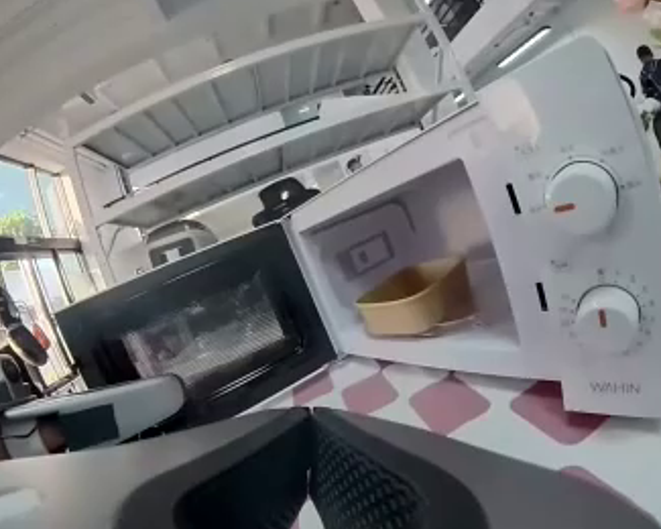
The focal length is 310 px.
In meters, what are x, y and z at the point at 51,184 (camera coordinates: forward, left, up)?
(4.857, 5.743, 1.688)

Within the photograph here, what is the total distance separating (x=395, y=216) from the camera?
23.11 inches

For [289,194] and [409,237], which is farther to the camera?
[289,194]

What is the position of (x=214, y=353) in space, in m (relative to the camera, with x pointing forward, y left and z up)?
(0.411, 0.165, -0.127)

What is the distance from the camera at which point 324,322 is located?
470 millimetres

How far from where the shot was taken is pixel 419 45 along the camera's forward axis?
1.744m

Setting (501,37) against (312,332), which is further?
(501,37)

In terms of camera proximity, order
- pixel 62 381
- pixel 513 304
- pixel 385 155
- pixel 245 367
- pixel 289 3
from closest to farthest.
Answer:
pixel 513 304
pixel 385 155
pixel 245 367
pixel 289 3
pixel 62 381

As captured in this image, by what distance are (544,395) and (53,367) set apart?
5.855 metres

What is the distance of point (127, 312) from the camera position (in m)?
0.356

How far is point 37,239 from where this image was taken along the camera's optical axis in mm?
4148

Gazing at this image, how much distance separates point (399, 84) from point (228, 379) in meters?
2.096

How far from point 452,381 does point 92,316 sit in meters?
0.452

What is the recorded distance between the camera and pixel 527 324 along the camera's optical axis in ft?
0.750

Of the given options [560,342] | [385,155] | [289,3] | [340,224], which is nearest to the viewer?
[560,342]

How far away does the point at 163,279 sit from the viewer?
37.8 centimetres

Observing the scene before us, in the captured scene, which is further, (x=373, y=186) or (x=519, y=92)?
(x=373, y=186)

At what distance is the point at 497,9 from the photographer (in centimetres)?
292.2

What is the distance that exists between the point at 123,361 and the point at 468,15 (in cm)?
525.1

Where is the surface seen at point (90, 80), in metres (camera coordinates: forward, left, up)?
(1.551, 1.610, 1.260)

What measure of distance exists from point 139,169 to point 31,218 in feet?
15.960

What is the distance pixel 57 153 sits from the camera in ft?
14.959

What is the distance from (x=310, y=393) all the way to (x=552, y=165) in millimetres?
402
